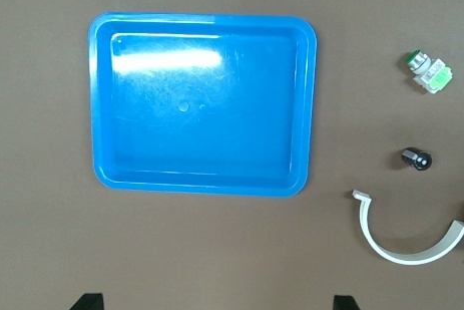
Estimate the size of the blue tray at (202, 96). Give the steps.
True size: about 32.8 cm
Edge pixels: (91, 101), (311, 107)
Size in pixels = sqrt((311 - 91)^2 + (107 - 101)^2) = 220 px
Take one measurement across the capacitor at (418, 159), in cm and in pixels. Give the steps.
True size: about 4.2 cm
Edge pixels: (403, 151), (430, 165)
Size in pixels = sqrt((430 - 403)^2 + (165 - 151)^2) = 30 px
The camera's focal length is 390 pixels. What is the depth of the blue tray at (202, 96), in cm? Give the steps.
Depth = focal length * true size / size in pixels = 390 * 32.8 / 220 = 58.1 cm
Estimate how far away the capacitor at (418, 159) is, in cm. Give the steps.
Depth = focal length * true size / size in pixels = 390 * 4.2 / 30 = 54.6 cm
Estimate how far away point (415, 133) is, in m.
0.599
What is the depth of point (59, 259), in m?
0.668
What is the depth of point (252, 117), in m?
0.602
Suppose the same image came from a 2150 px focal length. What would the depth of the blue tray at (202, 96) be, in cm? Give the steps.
Depth = focal length * true size / size in pixels = 2150 * 32.8 / 220 = 320.5 cm
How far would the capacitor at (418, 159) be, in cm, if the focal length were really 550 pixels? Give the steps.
Depth = focal length * true size / size in pixels = 550 * 4.2 / 30 = 77.0 cm
